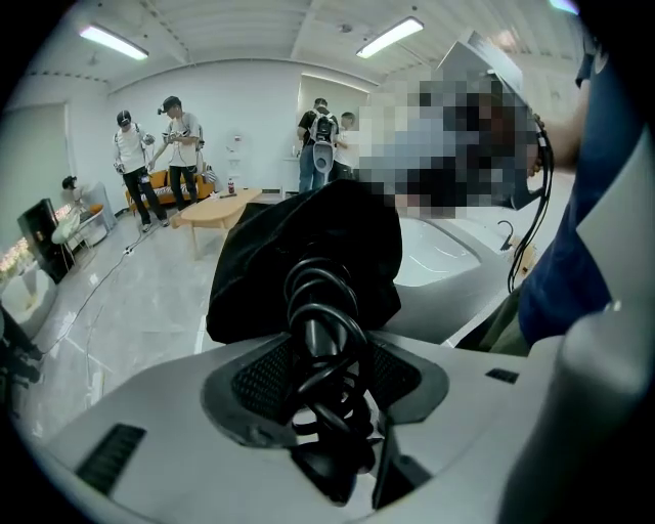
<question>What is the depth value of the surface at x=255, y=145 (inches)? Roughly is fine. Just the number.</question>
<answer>98</answer>
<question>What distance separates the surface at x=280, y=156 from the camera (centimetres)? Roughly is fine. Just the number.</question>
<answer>278</answer>
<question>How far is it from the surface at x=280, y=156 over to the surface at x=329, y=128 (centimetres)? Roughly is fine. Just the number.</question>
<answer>139</answer>
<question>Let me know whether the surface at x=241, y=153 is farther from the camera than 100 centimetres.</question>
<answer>yes</answer>
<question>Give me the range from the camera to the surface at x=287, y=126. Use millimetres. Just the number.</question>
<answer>2462</answer>
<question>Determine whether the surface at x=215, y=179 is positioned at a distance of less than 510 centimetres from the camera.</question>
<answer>yes</answer>
